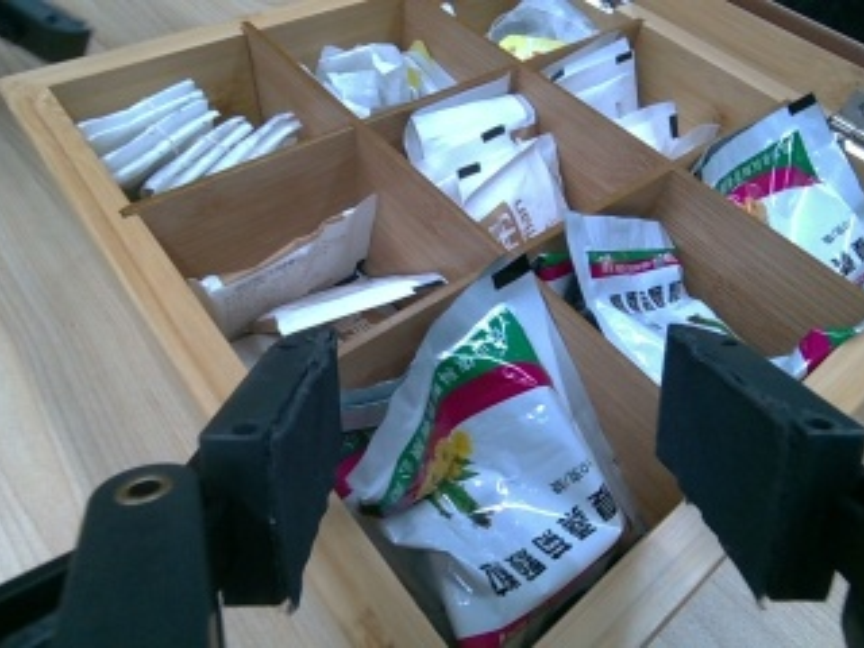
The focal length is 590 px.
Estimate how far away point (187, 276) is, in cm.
17.3
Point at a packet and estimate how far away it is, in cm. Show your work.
Position in the image: (484, 476)
Edge pixels: (416, 358), (582, 571)
Size in the image = √((582 - 416)² + (571 - 358)²) = 270 px
True size ≈ 5.7 cm
Distance = focal length × true size / size in the image = 590 × 5.7 / 270 = 12.5 cm
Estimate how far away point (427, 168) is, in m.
0.186
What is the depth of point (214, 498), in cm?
6.6
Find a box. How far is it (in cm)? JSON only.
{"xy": [198, 244], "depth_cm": 16.8}
